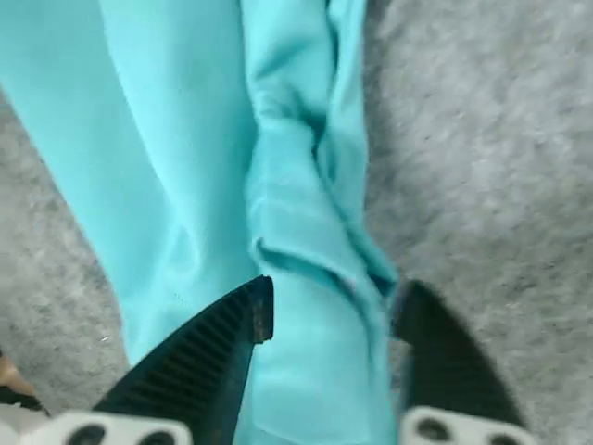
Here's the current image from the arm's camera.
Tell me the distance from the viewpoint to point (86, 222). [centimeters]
Around 16.7 centimeters.
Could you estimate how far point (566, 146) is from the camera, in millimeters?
Around 131 millimeters.
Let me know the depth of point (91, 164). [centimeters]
Around 15.5 centimeters.
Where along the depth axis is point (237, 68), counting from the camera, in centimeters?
Around 12.6 centimeters.
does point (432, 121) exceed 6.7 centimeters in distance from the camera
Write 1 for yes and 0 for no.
1
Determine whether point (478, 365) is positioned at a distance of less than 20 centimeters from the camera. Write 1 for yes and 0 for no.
1
